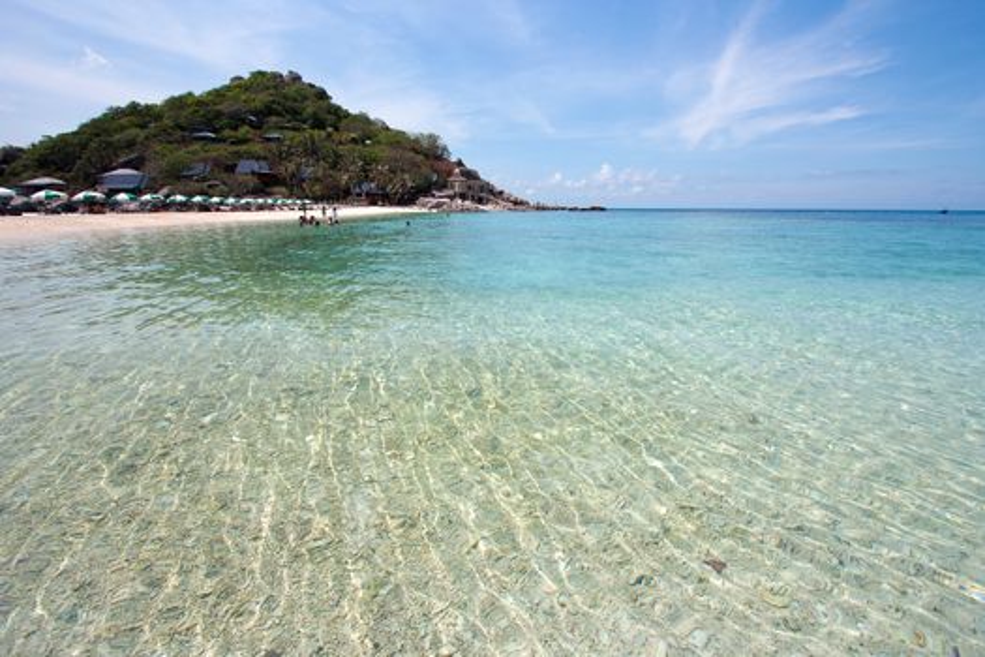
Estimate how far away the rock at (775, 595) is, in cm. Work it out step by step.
Endpoints: (759, 596), (790, 596)
Real span: about 19.3 cm
Span in pixels = 790 - 759 = 31 px
Focal length: about 480 px
Distance from the camera = focal length * real span / span in pixels = 480 * 19.3 / 31 = 298.8 cm
